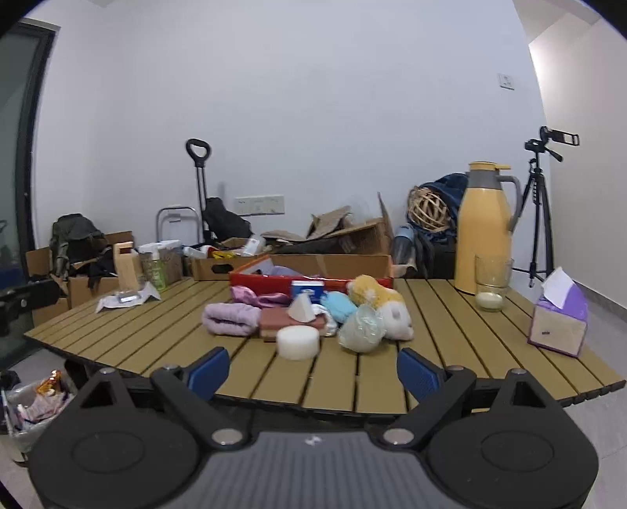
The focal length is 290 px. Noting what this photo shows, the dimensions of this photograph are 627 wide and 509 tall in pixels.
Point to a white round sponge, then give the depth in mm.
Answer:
(298, 343), 385 mm

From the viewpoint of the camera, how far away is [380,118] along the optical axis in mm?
1132

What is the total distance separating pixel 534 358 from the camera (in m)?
0.320

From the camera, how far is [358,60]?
1.062 meters

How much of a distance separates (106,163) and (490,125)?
2.173 m

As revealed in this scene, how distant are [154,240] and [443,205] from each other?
1.481 meters

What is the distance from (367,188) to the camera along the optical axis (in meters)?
1.232

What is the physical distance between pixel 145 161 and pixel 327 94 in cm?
105.8

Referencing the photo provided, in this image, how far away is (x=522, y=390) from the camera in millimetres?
72

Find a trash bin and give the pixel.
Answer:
(31, 407)

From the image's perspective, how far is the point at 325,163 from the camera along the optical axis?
123.2 cm

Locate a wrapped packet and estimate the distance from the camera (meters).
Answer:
[125, 300], 0.647 meters

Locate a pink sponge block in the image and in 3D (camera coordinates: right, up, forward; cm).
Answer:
(278,319), at (-5.5, -5.5, 44.5)

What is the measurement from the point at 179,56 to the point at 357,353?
178.8 cm

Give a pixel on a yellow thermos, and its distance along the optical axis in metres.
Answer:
(484, 231), 0.547 metres

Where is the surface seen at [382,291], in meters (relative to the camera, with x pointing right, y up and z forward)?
(0.110, -0.013, 0.461)

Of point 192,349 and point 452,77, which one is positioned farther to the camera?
point 452,77

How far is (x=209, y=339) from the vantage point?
449 millimetres

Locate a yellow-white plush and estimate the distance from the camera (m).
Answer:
(382,304), 0.445 m

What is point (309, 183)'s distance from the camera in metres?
1.268

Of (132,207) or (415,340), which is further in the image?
(132,207)

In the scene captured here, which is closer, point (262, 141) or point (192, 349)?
point (192, 349)

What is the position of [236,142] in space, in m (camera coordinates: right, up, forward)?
(-0.376, 0.684, 1.264)
